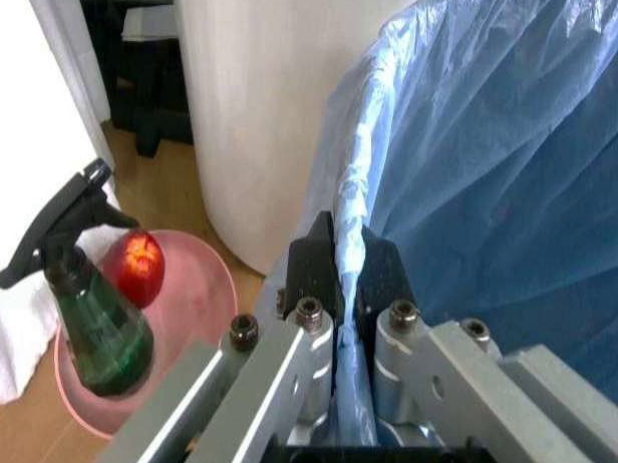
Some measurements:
3D dist the spot at (542, 105) to the pink dish at (198, 296):
41.9 centimetres
depth of the spot at (597, 296):
21.4 centimetres
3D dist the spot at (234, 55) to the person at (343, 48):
not in view
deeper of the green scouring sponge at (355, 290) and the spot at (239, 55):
no green scouring sponge visible
d(the green spray bottle at (87, 319), the spot at (580, 200)):
39.4 centimetres
